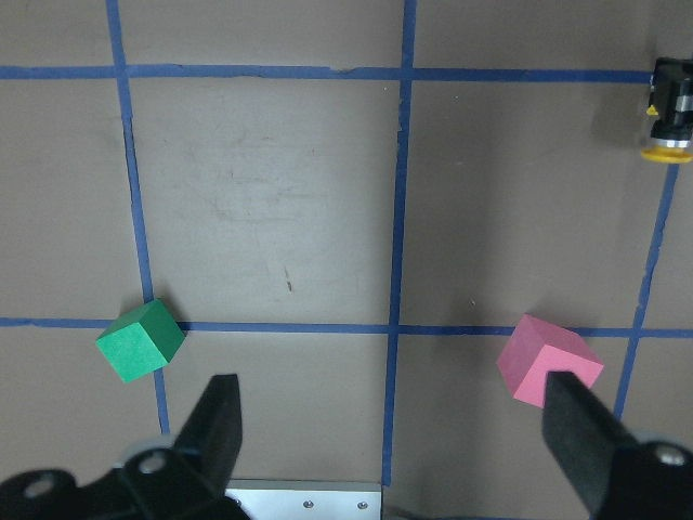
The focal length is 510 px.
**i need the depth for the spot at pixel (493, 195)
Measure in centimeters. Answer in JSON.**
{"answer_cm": 45.4}

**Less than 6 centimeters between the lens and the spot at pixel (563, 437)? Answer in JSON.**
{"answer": false}

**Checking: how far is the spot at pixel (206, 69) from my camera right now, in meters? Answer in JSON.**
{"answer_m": 0.421}

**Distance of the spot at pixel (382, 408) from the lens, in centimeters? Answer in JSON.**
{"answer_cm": 53.0}

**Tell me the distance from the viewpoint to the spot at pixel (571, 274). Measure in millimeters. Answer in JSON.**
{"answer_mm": 478}

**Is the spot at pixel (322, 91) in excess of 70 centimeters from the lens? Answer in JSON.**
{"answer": false}

